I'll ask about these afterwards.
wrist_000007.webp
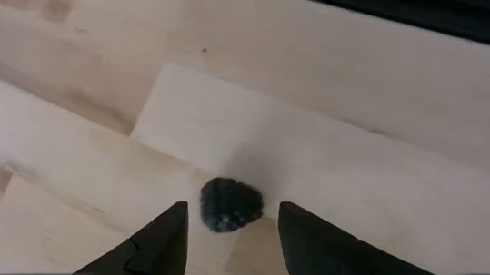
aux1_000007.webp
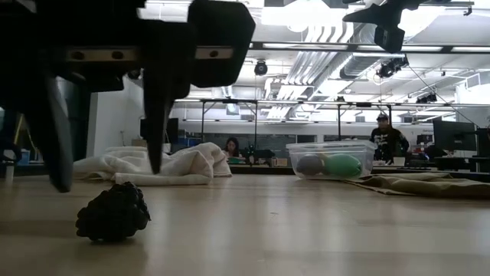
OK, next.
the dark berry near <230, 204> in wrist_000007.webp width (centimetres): 3
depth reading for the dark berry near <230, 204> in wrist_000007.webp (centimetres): 12
